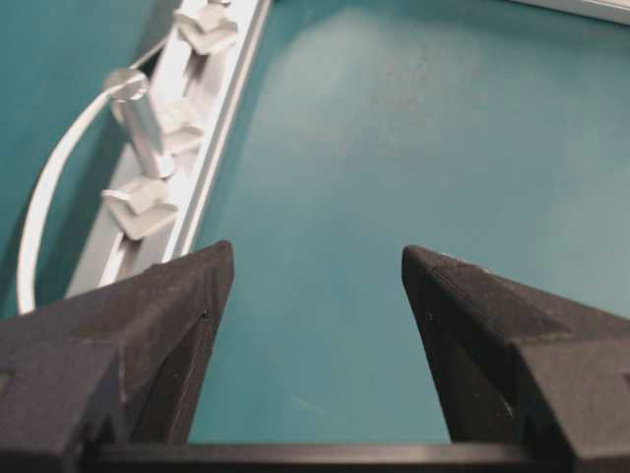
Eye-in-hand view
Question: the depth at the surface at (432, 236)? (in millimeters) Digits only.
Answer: 252

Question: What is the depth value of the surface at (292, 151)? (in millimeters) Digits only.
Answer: 264

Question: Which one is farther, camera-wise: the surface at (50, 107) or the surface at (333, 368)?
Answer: surface at (50, 107)

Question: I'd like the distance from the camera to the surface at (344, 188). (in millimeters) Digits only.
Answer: 259

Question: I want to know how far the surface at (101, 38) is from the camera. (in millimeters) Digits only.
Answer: 282

